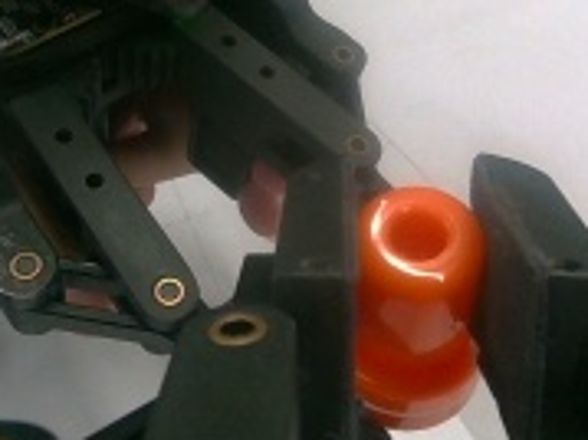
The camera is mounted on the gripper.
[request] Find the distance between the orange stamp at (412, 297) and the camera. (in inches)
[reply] approximately 3.6 inches
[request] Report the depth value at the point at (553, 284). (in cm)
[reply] approximately 7.2 centimeters
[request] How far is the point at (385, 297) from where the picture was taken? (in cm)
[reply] approximately 9.2 centimeters
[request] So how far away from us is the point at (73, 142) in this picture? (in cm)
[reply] approximately 12.7 centimeters
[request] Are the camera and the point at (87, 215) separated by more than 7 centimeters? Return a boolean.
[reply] true
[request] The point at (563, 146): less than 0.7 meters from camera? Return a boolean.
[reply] true
